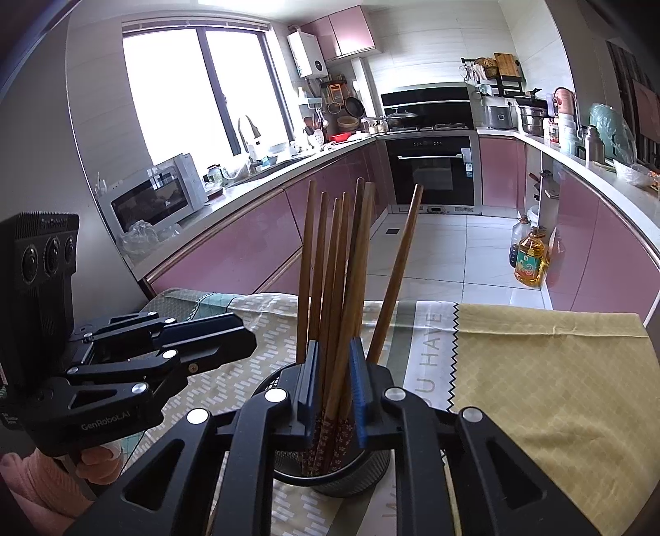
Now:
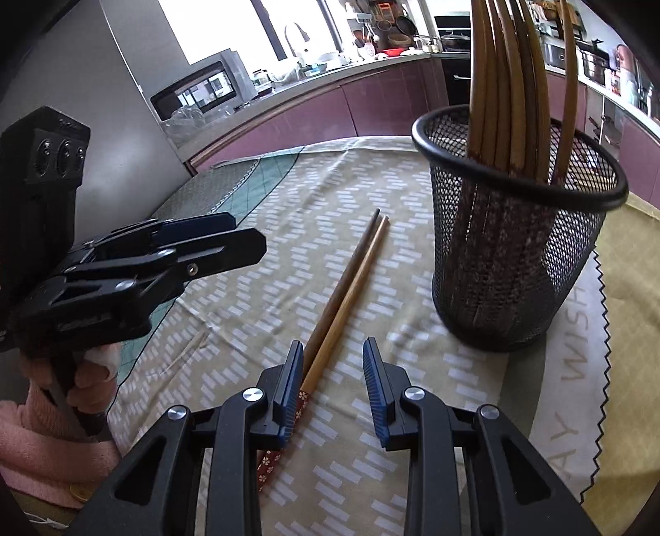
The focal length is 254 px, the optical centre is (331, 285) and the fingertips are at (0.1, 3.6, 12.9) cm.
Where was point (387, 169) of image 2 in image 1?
[289, 337]
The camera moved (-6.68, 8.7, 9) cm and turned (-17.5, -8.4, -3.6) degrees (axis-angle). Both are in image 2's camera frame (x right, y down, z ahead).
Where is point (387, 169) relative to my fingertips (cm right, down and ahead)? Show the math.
Match in image 1: (289, 337)
Lens distortion: too large to triangulate
Depth by eye ≈ 24.5 cm
Right of the camera ≈ 5.9 cm
Down from the camera ≈ -12.3 cm
From the fingertips = (right, down, depth) - fingertips = (5.9, -12.3, 24.5) - (0.1, 3.6, 12.9) = (5.8, -15.9, 11.6) cm
Between the fingers? no
